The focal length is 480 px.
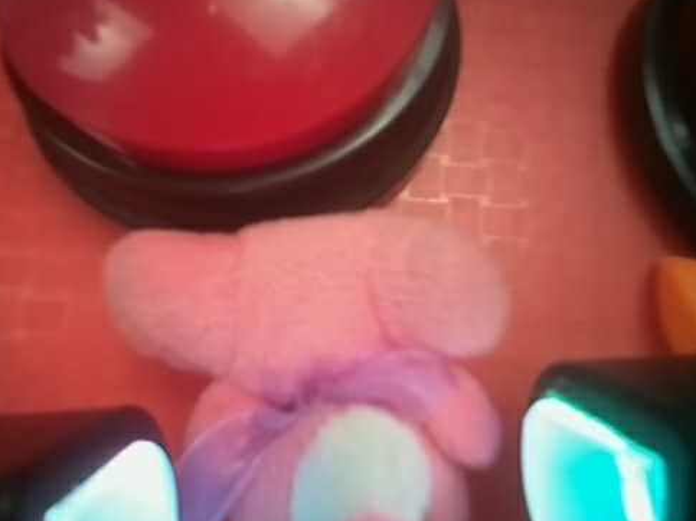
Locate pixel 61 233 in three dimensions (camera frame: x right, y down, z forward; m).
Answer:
(-0.056, -0.005, 0.091)

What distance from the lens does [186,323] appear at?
6.5 cm

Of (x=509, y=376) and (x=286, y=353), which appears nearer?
(x=286, y=353)

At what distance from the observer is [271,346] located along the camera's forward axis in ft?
0.210

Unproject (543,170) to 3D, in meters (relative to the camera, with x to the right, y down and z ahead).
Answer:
(0.040, -0.019, 0.097)

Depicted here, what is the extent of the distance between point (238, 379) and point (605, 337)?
0.232ft

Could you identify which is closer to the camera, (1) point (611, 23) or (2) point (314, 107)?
(2) point (314, 107)

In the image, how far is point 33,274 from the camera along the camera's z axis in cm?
9.0

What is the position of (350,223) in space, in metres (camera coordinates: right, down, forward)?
(0.000, -0.005, 0.067)

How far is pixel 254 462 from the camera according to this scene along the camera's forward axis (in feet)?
0.205

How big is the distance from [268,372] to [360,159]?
1.40 inches

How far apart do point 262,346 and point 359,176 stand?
33 millimetres

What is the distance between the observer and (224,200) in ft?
0.243

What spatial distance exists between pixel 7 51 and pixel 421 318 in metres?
0.070

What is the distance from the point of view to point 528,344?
9.0 centimetres

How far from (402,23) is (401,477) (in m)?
0.062

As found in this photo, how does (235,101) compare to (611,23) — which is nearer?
(235,101)

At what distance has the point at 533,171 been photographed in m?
0.097

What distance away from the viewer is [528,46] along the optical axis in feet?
0.334

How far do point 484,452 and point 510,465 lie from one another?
1.29 inches

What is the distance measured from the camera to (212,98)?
0.066 metres
